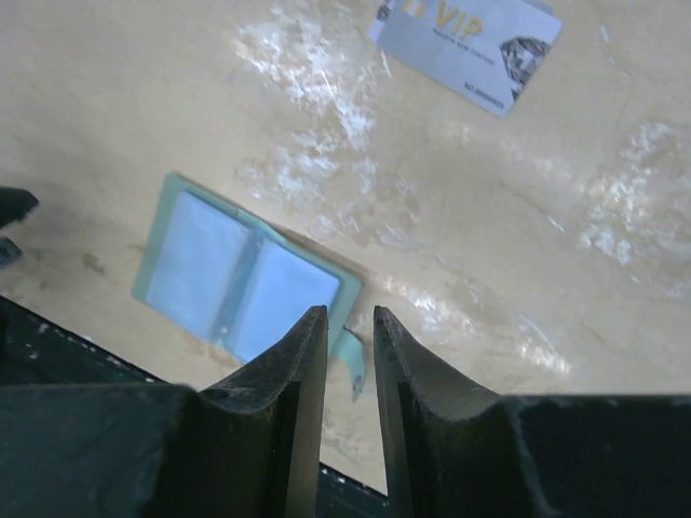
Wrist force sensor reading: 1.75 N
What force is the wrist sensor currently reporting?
The wrist sensor is reporting a force of 1.75 N.

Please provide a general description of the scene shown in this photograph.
The photograph looks down on a beige, mottled surface with glossy patches. An open, green-edged item resembling a card holder lies near the middle left, and a card rests near the top edge. Dark gripper fingers extend into view from the bottom.

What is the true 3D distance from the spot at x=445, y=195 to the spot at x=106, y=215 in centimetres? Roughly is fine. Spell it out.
twenty-five centimetres

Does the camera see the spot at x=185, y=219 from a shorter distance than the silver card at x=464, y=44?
no

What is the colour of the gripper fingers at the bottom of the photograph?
Black or dark grey.

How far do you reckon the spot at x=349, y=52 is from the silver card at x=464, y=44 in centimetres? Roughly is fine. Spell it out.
seven centimetres

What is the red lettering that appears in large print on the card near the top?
The large lettering is gold, not red, and reads "VIP".

